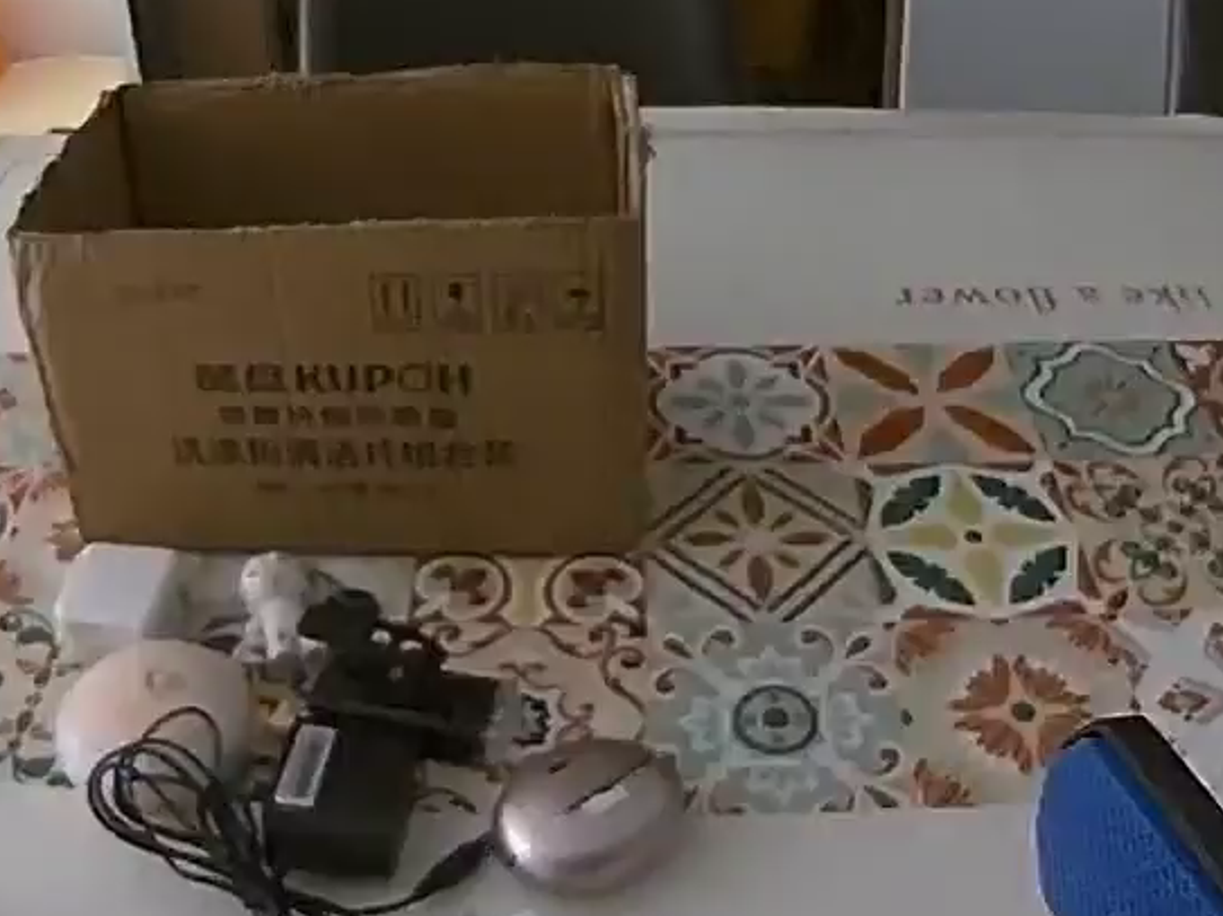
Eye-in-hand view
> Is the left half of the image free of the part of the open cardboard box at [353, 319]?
no
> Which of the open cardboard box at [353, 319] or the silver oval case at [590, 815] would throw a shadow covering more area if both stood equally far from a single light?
the open cardboard box
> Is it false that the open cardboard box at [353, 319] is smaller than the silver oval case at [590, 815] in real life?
yes
